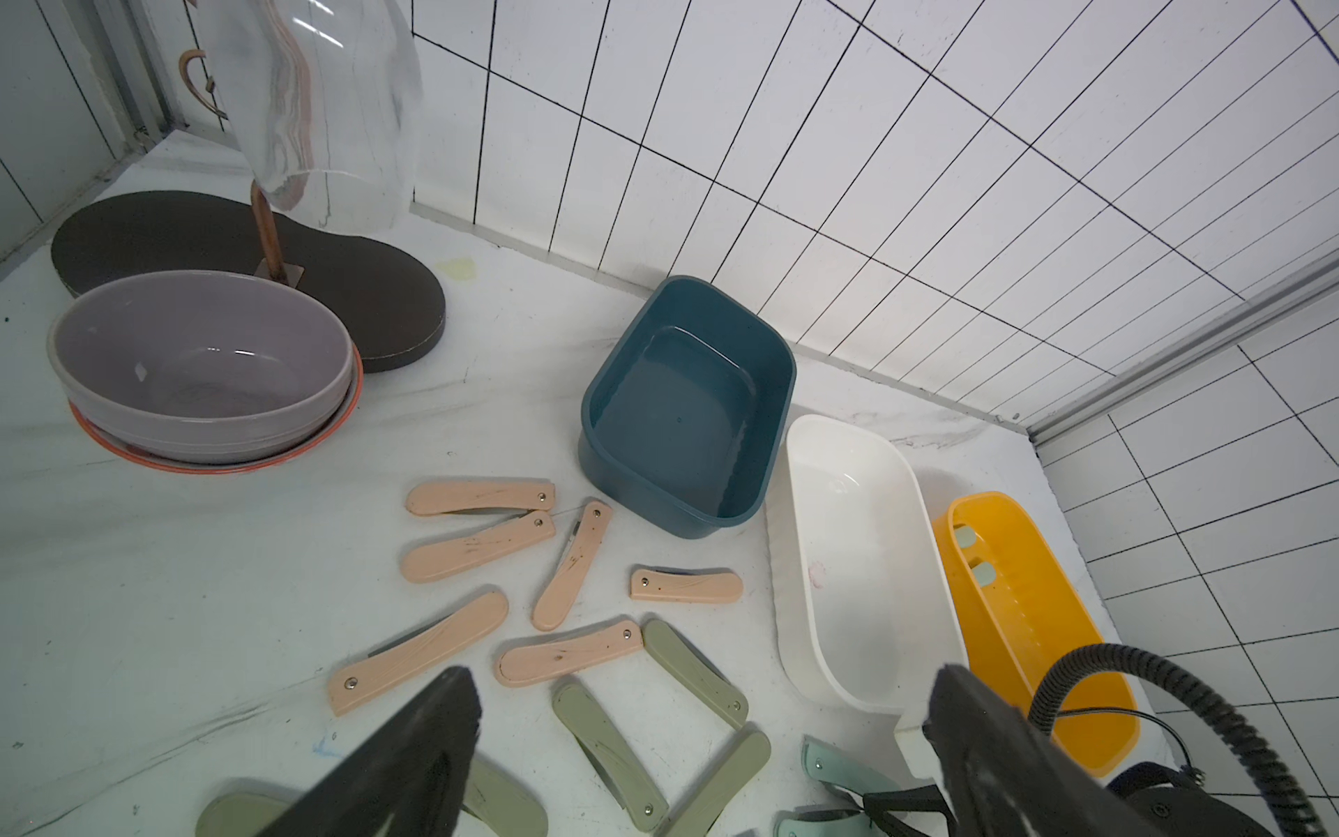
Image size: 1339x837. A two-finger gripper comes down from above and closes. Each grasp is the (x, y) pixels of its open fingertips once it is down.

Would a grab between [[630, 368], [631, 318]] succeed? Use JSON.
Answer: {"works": false, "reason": "finger_hits_object"}

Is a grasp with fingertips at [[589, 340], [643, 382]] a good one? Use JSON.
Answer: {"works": true}

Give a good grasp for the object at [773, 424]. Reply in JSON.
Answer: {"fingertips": [[610, 319], [652, 365]]}

